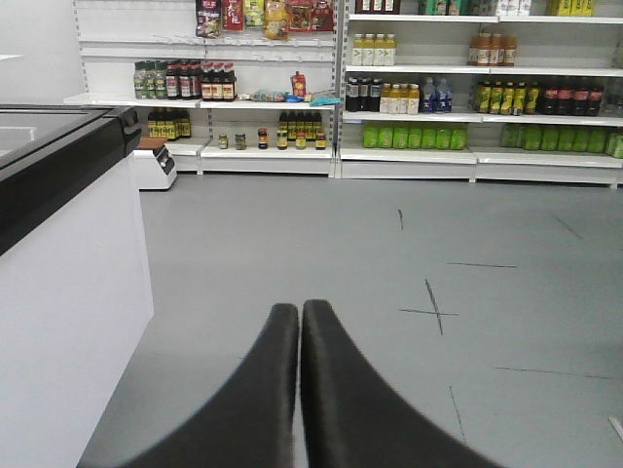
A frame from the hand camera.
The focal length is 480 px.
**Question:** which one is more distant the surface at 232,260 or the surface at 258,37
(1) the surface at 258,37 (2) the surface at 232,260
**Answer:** 1

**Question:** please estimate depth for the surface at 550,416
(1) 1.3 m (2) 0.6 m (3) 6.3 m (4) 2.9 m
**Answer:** 1

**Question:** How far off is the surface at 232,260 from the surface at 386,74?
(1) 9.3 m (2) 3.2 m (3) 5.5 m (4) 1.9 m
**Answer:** 4

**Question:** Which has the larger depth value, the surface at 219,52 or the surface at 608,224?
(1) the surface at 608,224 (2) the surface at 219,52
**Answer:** 2

